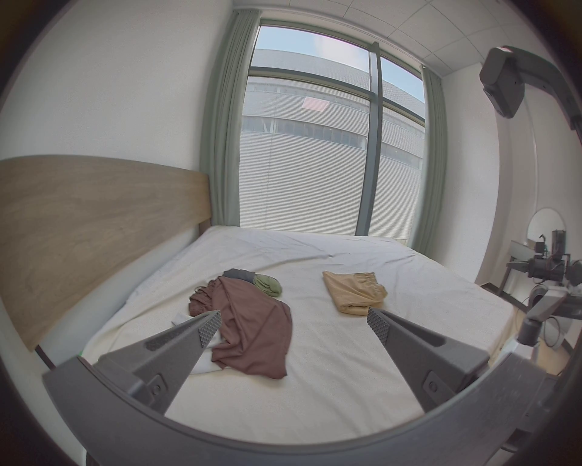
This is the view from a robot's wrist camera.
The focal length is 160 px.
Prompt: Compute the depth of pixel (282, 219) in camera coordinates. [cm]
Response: 160.2 centimeters

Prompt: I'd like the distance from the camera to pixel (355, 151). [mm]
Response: 1539 millimeters

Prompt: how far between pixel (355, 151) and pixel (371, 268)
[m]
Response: 1.319 meters

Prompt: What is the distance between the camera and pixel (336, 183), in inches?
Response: 63.2 inches

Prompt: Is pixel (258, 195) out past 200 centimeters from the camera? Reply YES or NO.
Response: NO

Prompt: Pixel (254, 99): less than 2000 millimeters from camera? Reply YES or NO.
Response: YES

